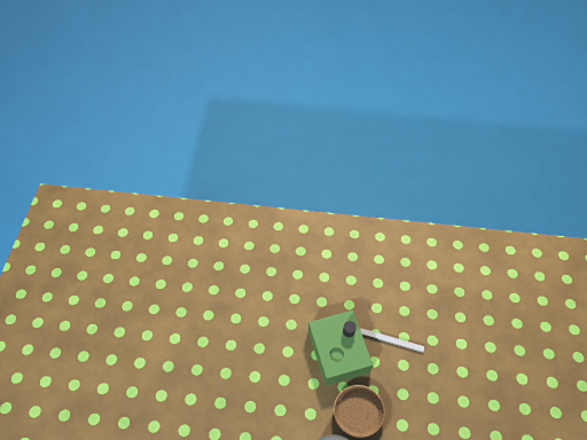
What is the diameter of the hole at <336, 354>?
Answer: 2.3 centimeters
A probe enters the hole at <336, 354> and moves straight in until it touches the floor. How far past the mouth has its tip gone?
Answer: 0.6 centimeters
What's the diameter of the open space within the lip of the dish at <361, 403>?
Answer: 7.4 centimeters
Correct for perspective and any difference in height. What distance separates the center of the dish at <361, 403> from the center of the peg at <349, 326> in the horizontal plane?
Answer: 11.8 centimeters
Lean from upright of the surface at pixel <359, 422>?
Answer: 90 degrees
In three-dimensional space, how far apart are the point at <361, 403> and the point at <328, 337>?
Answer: 11.2 centimeters
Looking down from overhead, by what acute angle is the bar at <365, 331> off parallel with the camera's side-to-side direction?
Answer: 17 degrees
